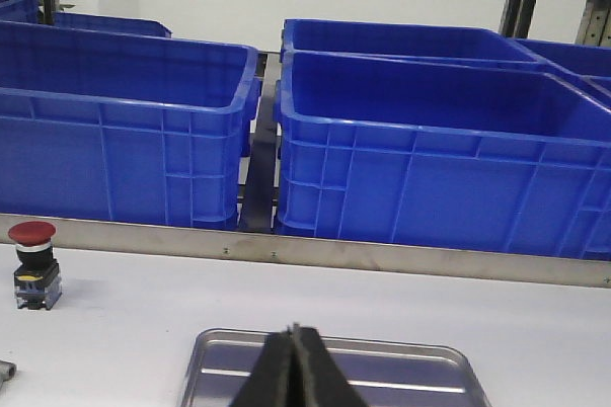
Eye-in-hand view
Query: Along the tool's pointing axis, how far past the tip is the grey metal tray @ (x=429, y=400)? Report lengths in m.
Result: 0.228 m.
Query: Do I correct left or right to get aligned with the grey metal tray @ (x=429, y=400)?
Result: Right.
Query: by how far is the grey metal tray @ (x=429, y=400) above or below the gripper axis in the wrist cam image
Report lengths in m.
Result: 0.193 m down.
